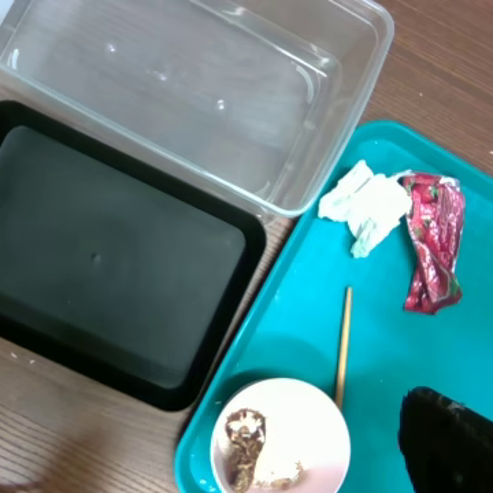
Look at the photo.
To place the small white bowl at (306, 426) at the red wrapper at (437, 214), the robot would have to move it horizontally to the right in the image.
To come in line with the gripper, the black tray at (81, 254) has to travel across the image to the right.
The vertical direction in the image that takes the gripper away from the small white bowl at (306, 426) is up.
